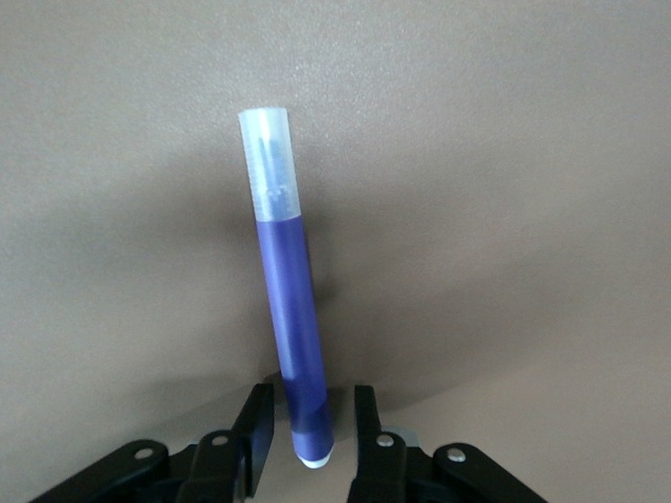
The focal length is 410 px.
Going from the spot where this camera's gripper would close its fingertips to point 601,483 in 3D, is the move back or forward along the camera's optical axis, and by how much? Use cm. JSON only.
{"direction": "forward", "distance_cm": 2.4}

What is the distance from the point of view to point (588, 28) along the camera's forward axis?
141 millimetres

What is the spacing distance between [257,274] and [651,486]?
8.32 inches

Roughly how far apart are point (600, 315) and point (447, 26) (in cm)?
12.9

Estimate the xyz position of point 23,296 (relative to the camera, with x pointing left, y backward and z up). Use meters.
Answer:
(0.107, -0.136, -0.014)

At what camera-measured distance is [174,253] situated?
0.140 m

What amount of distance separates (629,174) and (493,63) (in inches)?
2.78

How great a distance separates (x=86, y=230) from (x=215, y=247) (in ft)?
0.138

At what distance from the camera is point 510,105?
5.65 inches

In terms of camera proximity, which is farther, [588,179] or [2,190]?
[588,179]

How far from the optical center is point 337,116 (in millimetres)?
137

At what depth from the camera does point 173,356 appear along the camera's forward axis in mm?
148

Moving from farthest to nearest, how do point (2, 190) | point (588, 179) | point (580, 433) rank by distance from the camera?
point (580, 433)
point (588, 179)
point (2, 190)

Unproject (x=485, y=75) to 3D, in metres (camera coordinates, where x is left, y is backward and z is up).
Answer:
(-0.051, -0.140, 0.062)

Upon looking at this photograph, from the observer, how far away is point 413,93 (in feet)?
0.453

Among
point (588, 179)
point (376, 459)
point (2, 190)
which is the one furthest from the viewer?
point (588, 179)

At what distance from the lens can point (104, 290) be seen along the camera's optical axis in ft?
0.457

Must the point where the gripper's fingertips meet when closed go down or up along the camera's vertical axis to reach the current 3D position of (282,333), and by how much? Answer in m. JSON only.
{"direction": "up", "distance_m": 0.036}

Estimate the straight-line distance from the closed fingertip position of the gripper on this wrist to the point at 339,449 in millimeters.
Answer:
20

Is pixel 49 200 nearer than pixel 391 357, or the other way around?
pixel 49 200

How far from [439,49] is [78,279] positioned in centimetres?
14.5

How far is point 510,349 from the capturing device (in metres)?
0.166

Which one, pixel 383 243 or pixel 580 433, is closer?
pixel 383 243

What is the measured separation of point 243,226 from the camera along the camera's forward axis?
141 mm

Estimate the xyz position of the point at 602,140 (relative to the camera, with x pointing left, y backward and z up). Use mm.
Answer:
(-99, -151, 43)

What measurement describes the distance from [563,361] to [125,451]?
0.165 meters

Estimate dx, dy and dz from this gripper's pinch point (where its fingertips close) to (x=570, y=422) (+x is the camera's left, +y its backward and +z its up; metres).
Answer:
(-0.113, -0.014, -0.012)
